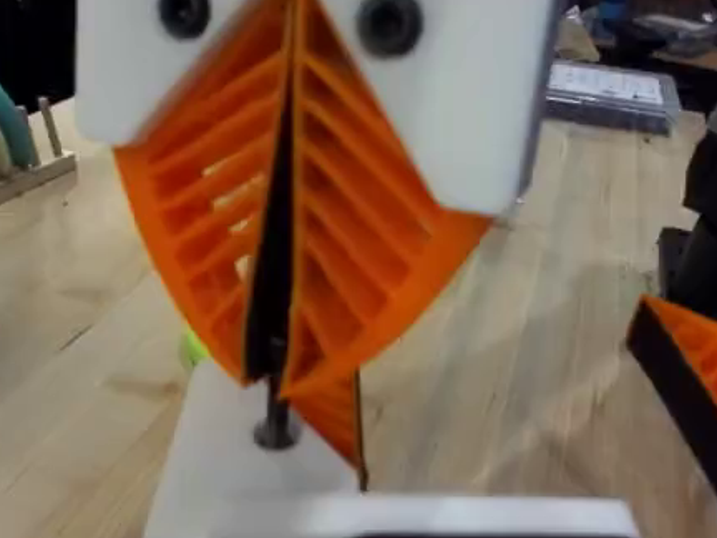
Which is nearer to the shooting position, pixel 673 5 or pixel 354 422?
pixel 354 422

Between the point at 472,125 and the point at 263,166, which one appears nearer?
the point at 472,125

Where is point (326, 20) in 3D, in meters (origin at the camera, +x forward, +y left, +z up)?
(0.124, 0.007, 0.050)

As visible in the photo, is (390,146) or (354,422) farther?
(354,422)

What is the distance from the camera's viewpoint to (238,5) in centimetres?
12.4

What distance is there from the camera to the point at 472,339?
16.91 inches

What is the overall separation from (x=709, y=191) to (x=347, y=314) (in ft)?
1.219

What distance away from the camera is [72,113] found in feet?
2.341

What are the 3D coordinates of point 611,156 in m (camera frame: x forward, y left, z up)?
(0.716, -0.298, 0.131)

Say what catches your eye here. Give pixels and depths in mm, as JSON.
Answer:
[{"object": "screw", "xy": [273, 425], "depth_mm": 144}, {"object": "plate rack", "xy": [12, 186], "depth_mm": 547}, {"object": "holder", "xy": [219, 452], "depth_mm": 125}]

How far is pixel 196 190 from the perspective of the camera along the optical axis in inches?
5.65

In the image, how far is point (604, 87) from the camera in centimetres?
83.8

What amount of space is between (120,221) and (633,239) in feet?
1.518

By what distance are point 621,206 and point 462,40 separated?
0.562 metres

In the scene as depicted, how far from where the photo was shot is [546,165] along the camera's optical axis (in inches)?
26.84

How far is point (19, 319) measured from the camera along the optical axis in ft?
1.371

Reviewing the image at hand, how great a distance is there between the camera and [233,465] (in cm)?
12.2

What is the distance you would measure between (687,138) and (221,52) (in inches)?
31.35
